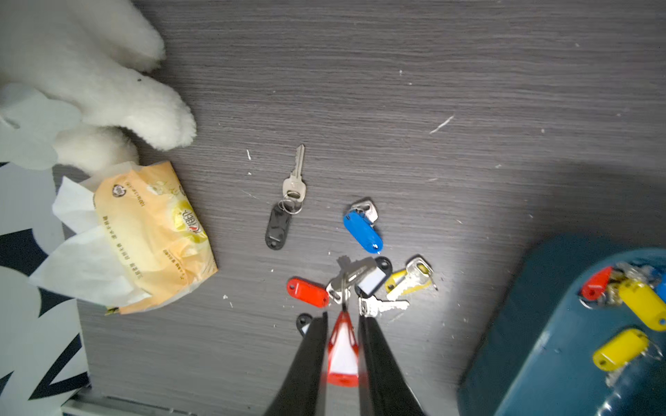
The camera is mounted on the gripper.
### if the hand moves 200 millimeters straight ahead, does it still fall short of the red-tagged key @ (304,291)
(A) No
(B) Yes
(A) No

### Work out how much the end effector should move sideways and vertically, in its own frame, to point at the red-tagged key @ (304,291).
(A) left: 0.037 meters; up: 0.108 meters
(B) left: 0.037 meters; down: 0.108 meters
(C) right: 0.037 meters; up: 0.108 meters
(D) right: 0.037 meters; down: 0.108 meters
(B) left: 0.037 meters; down: 0.108 meters

